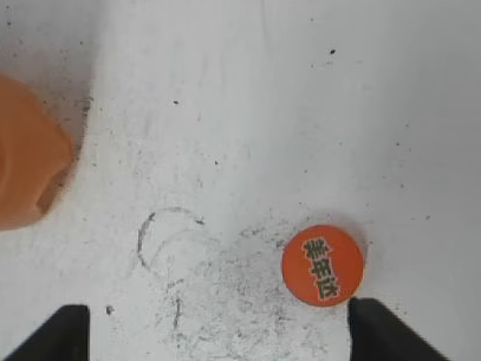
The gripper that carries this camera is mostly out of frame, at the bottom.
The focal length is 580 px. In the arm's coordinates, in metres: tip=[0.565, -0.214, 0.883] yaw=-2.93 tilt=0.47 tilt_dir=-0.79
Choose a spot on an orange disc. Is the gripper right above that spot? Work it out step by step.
Orange disc: pixel (323, 260)
Going straight down, the gripper lands at: (281, 289)
Offset right in the picture ≈ 0.016 m
Offset up in the picture ≈ 0.011 m
Picture right, in the arm's axes = (cos(yaw), sin(yaw)) = (cos(-2.93), sin(-2.93)) = (-0.978, -0.210)
Picture up, in the arm's axes = (-sin(yaw), cos(yaw)) = (0.210, -0.978)
Move = offset right * picture right + offset up * picture up = 0.016 * (-0.978, -0.210) + 0.011 * (0.210, -0.978) = (-0.013, -0.014) m
Goal = tip + move = (0.565, -0.214) + (-0.013, -0.014) = (0.552, -0.228) m
Length of the move = sqrt((-0.013)^2 + (-0.014)^2) = 0.019 m
Lined up (within 0.02 m)? 0.019 < 0.02, so yes
